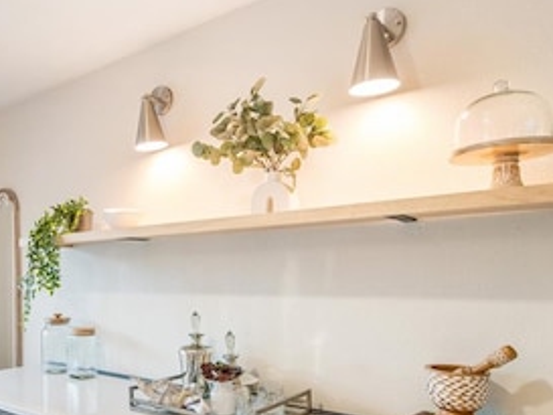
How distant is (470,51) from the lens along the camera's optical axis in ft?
6.00

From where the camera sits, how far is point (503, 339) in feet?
5.50

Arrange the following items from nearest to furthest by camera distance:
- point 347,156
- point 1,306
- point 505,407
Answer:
point 505,407 → point 347,156 → point 1,306

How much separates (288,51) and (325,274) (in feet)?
2.75

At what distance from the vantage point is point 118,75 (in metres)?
2.57

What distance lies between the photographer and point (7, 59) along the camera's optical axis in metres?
2.43

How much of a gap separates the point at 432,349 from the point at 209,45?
1459mm

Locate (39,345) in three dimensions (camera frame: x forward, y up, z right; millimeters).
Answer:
(2677, -773, -1333)

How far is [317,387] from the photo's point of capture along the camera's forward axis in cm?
190

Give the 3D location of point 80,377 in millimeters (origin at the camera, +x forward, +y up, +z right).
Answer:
(2262, -801, -921)

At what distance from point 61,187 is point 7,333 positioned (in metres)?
1.01

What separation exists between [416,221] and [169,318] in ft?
3.52

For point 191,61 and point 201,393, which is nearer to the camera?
point 201,393

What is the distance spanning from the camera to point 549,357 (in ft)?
5.33

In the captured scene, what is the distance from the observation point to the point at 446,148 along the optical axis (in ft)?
5.99

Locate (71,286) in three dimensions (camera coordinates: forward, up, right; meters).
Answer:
(2.59, -0.41, -1.08)

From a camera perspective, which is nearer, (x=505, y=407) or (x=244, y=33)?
(x=505, y=407)

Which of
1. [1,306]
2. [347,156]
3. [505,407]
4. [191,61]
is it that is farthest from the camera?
[1,306]

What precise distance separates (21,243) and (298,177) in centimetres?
169

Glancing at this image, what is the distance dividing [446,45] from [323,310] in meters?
0.91

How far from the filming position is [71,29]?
7.31 feet

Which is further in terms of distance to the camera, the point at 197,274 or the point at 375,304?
the point at 197,274

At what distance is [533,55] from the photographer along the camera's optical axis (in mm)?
1752
